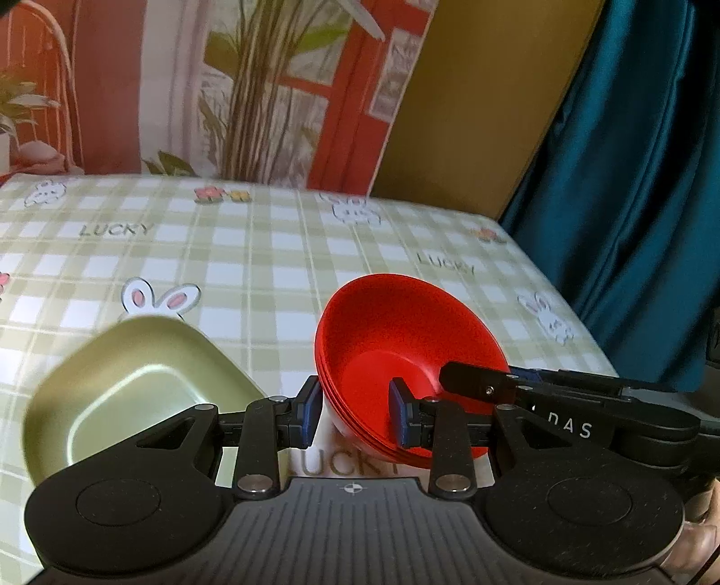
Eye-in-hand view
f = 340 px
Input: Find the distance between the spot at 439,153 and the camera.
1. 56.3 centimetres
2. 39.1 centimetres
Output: 1
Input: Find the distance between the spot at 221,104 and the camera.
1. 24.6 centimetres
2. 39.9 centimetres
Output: 2
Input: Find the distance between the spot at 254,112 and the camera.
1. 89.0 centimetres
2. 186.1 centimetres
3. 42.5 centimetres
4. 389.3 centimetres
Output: 3
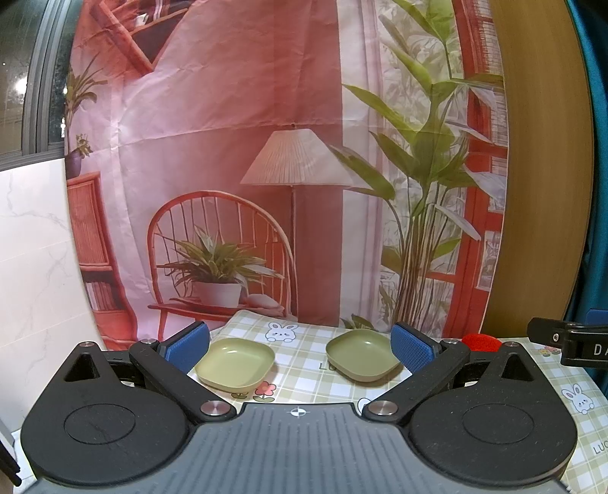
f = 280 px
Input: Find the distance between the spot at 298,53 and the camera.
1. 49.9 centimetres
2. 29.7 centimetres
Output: 1
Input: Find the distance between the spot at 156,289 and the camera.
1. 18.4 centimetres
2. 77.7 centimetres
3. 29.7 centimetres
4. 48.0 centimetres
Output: 2
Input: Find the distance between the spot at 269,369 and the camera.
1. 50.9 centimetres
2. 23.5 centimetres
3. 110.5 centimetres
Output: 1
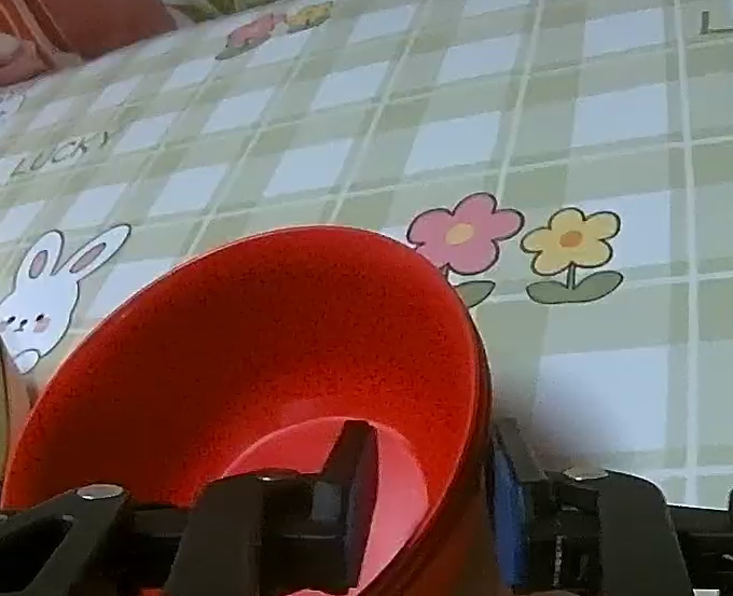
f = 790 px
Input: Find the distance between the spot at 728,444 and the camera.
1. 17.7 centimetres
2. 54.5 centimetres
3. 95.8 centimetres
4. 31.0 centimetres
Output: 1
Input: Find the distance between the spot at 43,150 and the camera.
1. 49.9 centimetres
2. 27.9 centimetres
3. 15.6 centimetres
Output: 1
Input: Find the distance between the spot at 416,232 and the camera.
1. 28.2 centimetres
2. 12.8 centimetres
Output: 1
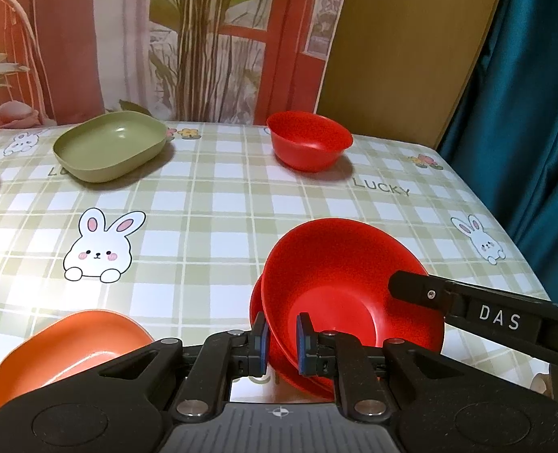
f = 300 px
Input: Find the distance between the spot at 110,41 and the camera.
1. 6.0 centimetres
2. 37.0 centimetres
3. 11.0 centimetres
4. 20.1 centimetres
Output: 2
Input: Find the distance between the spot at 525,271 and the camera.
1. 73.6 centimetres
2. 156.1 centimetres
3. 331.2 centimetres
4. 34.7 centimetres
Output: 4
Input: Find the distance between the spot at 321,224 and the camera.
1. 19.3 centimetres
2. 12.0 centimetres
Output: 1
